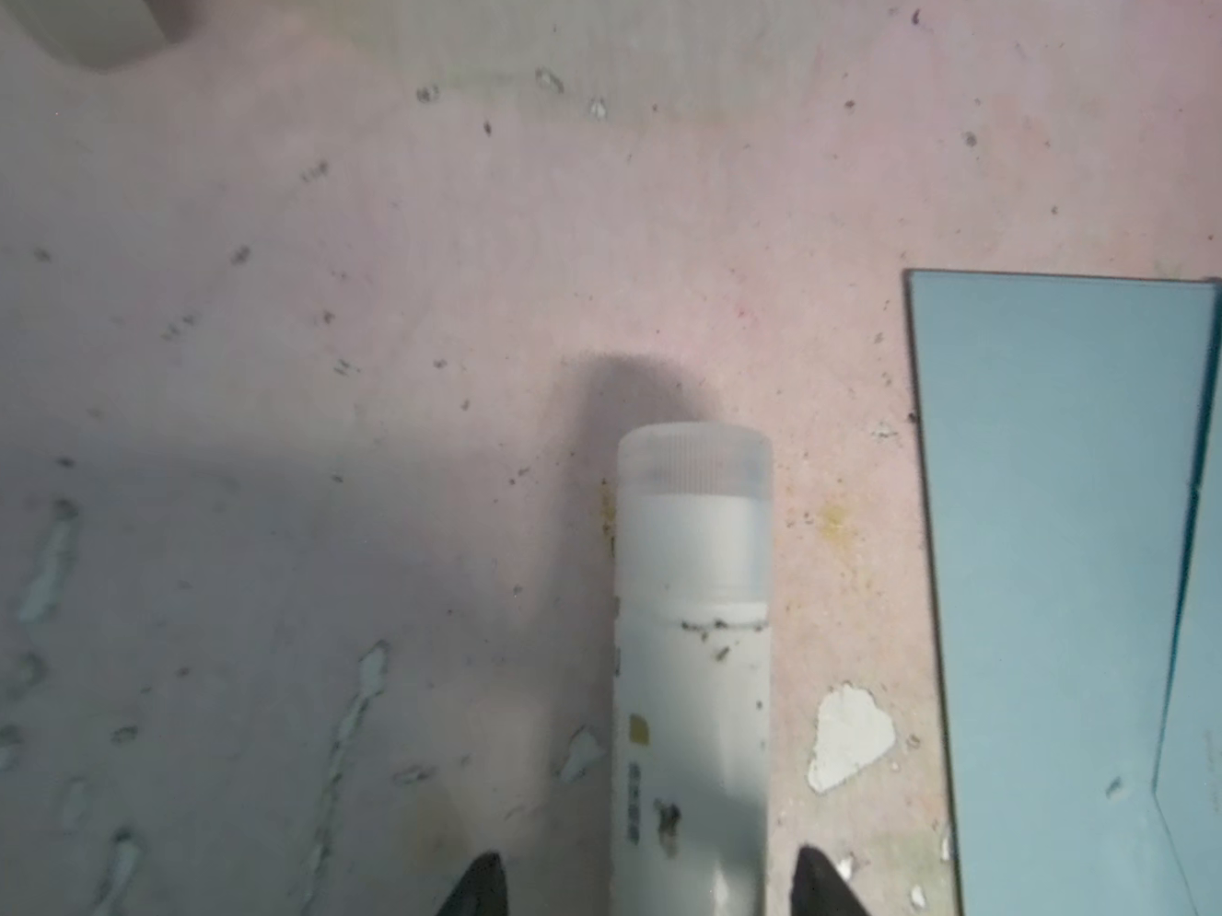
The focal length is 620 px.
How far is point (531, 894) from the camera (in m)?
0.10
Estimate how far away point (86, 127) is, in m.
0.09
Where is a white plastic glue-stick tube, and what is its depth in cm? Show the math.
Pixel: (693, 682)
Edges: (613, 721), (770, 722)
Apparent size = √((770 − 613)² + (722 − 721)²) = 157 px
Real size ≈ 2.3 cm
Distance = focal length × real size / apparent size = 620 × 2.3 / 157 = 9.1 cm
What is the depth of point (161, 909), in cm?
9.0
